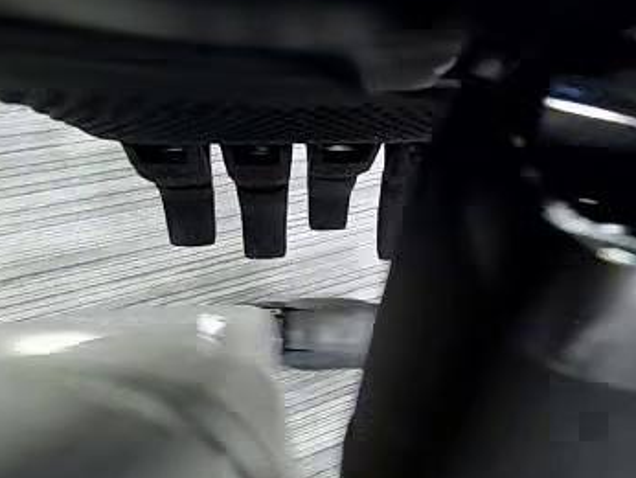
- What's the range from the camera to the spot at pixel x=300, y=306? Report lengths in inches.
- 23.0 in.
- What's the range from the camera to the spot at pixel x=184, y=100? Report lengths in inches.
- 2.9 in.
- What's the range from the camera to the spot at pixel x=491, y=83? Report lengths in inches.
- 2.5 in.
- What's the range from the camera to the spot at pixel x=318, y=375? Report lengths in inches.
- 22.6 in.
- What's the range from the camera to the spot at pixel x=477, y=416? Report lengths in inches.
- 2.4 in.
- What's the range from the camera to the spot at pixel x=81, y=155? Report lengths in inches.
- 21.9 in.
